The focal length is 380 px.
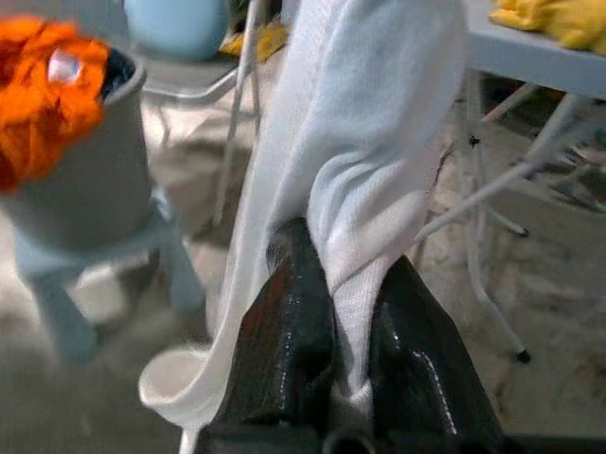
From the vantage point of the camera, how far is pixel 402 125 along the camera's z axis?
2.55 inches

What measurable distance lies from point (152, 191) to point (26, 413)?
0.53 meters

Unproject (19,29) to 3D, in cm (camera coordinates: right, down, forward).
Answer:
(-41.0, -28.1, 56.0)

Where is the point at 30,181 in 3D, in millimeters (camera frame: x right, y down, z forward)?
(-394, -61, 557)

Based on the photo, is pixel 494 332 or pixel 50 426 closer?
pixel 50 426

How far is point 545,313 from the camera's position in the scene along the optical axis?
3.499ft

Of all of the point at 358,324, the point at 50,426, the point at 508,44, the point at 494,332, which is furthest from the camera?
the point at 494,332

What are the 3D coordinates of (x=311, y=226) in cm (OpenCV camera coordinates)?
(0.2, 0.1, 7.3)

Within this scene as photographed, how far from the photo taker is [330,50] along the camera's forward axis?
0.217 feet

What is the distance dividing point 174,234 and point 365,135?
80.5cm

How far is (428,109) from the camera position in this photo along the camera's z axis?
0.215ft

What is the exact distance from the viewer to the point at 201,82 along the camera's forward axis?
0.97 m

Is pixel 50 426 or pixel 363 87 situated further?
pixel 50 426

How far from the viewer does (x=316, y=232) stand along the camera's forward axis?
0.232 ft

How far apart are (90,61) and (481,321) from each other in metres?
1.04

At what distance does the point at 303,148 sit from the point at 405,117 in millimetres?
20

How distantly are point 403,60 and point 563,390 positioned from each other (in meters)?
1.12

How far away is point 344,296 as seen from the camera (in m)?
0.06

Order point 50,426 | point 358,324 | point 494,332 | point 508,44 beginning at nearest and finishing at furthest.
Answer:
1. point 358,324
2. point 508,44
3. point 50,426
4. point 494,332

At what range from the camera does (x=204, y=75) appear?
1010mm

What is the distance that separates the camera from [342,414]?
0.06m

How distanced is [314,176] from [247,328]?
0.03m

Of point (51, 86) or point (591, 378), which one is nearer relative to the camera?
point (51, 86)
